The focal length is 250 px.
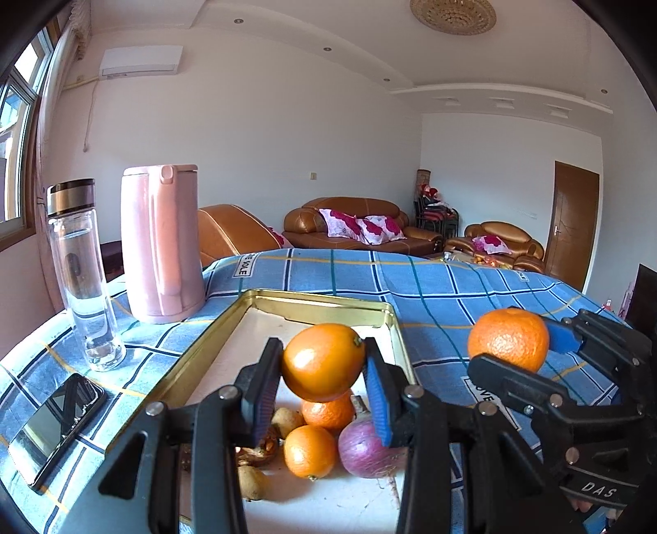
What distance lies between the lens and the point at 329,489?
12.8cm

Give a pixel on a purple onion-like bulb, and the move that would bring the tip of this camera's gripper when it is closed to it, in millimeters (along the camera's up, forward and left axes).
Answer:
[367, 452], offset (-67, -8, -28)

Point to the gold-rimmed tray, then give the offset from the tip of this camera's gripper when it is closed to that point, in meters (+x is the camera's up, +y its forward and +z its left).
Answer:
(320, 302), offset (0.006, 0.201, 0.001)

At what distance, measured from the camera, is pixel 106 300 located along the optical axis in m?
0.215

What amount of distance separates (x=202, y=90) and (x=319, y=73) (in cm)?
150.4

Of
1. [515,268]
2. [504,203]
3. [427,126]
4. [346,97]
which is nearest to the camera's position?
[515,268]

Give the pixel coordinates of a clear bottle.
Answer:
[84, 279]

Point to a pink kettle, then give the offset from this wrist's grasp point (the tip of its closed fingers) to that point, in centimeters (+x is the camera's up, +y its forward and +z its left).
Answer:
[162, 242], offset (7.8, 11.1, 18.0)

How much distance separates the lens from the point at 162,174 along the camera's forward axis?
0.220 meters

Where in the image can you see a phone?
[53,427]

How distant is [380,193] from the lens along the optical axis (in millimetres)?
3672

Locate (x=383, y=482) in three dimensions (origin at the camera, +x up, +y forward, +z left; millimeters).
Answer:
(-127, 117, -39)

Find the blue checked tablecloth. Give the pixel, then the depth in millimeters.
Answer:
[431,279], 437 millimeters

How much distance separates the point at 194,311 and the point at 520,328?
398mm

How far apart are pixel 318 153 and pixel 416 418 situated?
3158mm

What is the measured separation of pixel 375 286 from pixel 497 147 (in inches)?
175.67

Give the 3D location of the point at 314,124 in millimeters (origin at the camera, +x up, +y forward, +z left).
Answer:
(1884, 2598, 78)

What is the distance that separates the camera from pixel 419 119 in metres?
3.781

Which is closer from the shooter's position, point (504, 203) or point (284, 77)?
point (284, 77)

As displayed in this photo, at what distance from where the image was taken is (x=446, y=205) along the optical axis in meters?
3.795

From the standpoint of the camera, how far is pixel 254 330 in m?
0.310

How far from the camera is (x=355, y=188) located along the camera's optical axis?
333.1 centimetres

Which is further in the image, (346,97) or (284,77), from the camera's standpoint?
(346,97)
